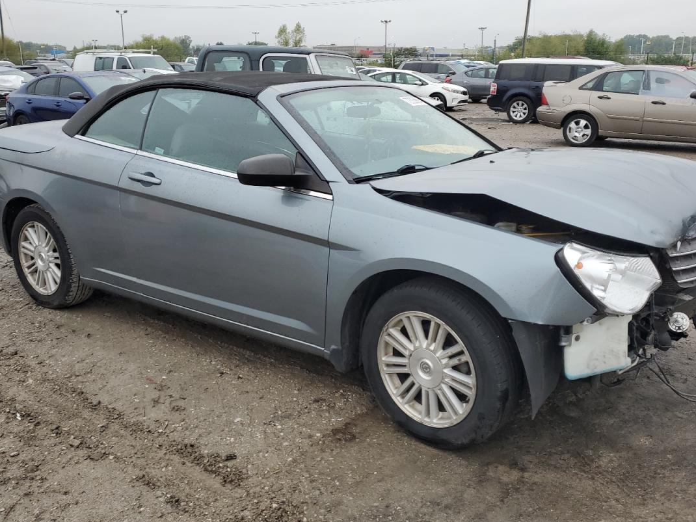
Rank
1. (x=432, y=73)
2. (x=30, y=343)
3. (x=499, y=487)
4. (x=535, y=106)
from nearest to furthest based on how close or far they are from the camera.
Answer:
(x=499, y=487)
(x=30, y=343)
(x=535, y=106)
(x=432, y=73)

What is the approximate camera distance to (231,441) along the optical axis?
10.9ft

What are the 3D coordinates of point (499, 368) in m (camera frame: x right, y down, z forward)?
(0.62, 0.44, 2.87)

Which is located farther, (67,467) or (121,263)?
(121,263)

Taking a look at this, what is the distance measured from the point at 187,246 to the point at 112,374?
2.92 ft

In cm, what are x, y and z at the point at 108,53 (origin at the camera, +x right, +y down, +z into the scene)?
(-708, -613, 2066)

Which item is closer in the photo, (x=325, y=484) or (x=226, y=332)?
(x=325, y=484)

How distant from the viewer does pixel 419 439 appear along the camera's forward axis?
10.7ft

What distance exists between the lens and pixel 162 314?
16.3 ft

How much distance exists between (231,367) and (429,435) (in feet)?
4.63

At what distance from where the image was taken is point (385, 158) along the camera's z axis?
3.68 m

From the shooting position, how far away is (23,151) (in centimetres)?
480

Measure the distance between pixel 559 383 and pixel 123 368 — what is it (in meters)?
2.46

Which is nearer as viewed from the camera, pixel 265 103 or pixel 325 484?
pixel 325 484

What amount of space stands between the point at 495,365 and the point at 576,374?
0.33m

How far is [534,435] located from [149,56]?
20.0 m

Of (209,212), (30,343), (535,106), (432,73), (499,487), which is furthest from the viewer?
(432,73)

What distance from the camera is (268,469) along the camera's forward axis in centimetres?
309

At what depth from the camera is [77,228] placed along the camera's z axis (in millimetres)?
4466

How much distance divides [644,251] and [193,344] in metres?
2.75

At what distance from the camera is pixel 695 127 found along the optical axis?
477 inches

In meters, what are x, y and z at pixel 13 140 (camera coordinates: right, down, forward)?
(-2.34, -0.85, 4.92)

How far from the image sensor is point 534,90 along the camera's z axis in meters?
18.6
